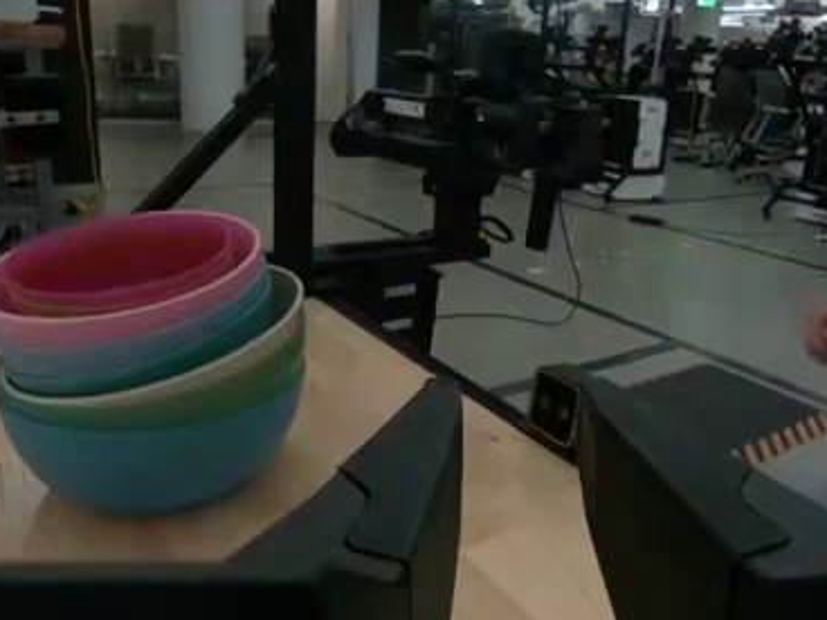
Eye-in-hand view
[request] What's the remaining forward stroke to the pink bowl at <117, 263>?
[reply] roughly 33.5cm
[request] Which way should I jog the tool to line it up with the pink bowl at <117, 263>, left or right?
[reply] left
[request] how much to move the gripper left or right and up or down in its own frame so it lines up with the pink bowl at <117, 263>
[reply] 22.6cm to the left and 9.0cm down
